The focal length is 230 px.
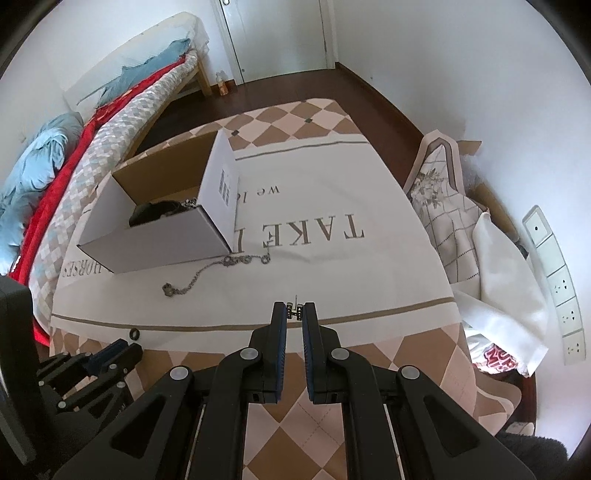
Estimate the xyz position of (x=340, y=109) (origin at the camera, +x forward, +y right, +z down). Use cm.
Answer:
(33.9, 8.0, -24.8)

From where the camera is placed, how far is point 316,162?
0.268 metres

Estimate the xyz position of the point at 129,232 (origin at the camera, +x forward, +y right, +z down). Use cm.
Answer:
(16.6, -14.8, -1.6)

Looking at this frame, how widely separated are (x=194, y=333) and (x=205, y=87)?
7.246 feet

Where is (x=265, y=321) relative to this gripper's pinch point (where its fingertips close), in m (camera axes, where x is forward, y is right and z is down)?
(0.052, -0.025, 0.022)

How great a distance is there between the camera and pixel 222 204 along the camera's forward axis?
20.1cm

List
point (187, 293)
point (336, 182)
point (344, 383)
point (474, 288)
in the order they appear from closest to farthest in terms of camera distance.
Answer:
point (344, 383), point (187, 293), point (336, 182), point (474, 288)

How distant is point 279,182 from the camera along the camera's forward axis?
25.8 centimetres

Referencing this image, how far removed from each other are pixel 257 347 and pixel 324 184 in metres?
0.206

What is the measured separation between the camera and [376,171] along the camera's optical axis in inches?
9.83

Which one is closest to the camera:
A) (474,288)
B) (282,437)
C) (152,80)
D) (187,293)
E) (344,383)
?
(344,383)

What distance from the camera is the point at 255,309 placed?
0.187 metres

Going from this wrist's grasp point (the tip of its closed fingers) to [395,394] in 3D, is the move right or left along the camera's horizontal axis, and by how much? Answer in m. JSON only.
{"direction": "right", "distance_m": 0.031}

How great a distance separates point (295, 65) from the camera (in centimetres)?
158.4

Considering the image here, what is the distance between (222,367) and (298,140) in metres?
0.304

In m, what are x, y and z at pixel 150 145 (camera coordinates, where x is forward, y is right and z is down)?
(1.332, -1.079, -0.792)

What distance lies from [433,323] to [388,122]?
1249mm

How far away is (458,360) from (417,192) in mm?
481

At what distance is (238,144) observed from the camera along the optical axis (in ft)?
1.026

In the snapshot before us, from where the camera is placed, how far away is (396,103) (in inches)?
38.29

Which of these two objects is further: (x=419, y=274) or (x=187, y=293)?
(x=187, y=293)

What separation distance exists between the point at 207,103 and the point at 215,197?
1.937 metres

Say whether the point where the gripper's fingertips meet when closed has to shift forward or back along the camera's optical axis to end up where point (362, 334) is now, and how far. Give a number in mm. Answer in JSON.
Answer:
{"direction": "forward", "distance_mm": 36}

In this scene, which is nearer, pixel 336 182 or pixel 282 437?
pixel 282 437

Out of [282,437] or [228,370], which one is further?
[282,437]

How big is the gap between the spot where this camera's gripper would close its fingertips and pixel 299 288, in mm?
63

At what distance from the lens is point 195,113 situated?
1.475m
